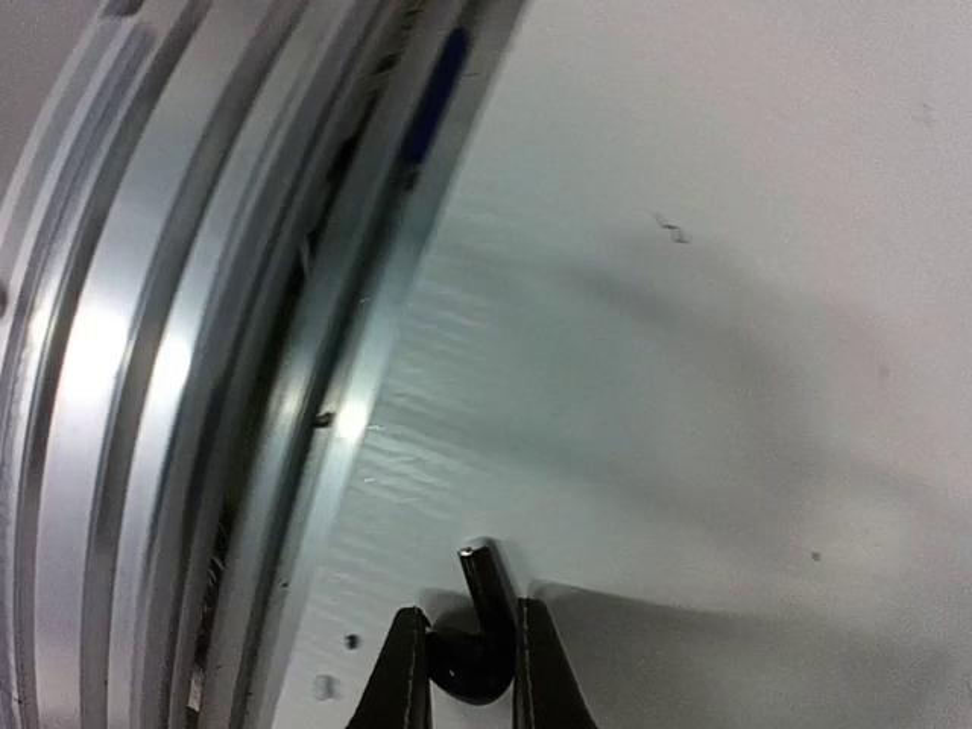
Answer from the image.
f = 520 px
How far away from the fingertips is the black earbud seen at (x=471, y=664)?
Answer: Estimated at 0.7 centimetres.
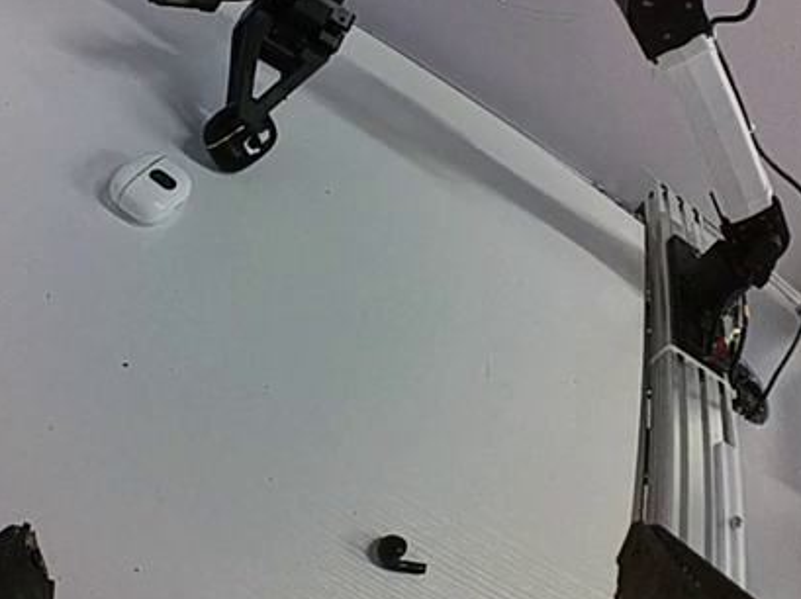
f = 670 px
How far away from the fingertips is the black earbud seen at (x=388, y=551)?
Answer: Estimated at 25.9 centimetres.
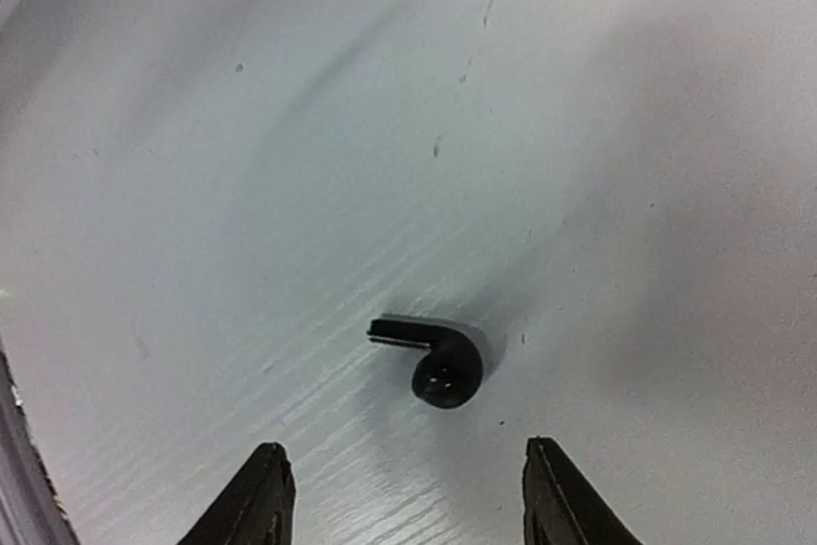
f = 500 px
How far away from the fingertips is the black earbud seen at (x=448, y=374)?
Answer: Estimated at 2.6 centimetres.
